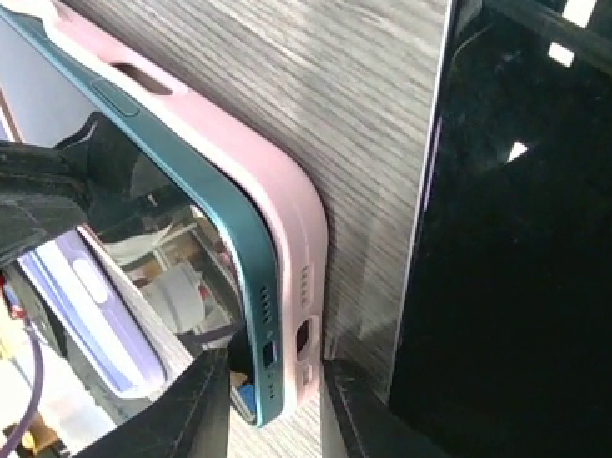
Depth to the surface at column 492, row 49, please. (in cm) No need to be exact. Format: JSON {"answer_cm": 8}
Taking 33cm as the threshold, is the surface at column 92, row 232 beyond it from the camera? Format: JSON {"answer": false}
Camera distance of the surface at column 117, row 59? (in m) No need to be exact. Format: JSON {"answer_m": 0.14}
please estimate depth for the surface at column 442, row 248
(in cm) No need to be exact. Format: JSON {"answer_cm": 10}
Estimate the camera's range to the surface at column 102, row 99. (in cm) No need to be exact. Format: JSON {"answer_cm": 14}
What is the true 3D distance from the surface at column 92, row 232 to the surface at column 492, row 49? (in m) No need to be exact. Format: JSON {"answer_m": 0.14}
